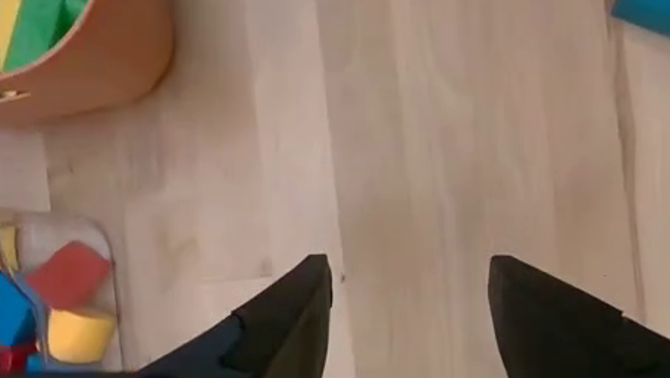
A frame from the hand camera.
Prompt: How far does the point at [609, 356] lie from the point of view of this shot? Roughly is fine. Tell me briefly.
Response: Close to 6 centimeters.

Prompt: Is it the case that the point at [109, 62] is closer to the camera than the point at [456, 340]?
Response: yes

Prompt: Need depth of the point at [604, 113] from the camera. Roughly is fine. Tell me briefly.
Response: About 30 centimeters.

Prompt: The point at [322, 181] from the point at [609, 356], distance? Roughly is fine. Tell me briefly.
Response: 25 centimeters or so.

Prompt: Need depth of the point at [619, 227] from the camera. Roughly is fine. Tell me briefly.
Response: Around 29 centimeters.

